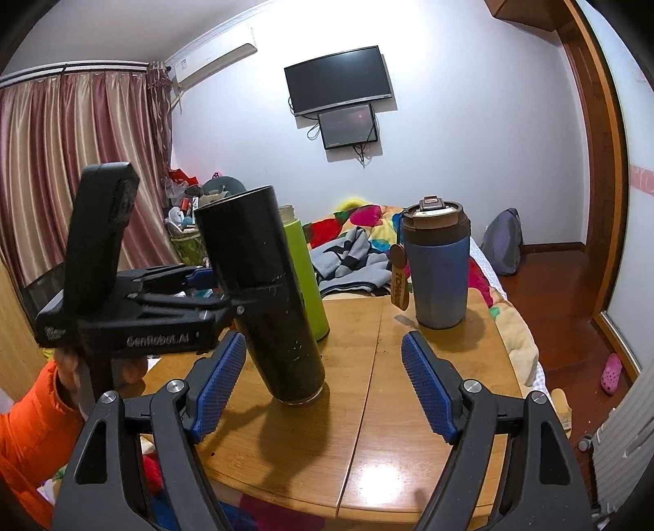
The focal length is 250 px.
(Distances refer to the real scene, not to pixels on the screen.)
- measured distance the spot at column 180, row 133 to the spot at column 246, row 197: 264.4 cm
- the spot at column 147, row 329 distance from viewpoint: 9.7 cm
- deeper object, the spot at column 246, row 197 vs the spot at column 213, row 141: The spot at column 213, row 141
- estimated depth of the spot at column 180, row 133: 197.2 cm
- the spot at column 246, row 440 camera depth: 20.0 cm
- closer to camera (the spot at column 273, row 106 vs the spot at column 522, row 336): The spot at column 522, row 336
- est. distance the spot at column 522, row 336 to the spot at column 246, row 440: 52.4 cm
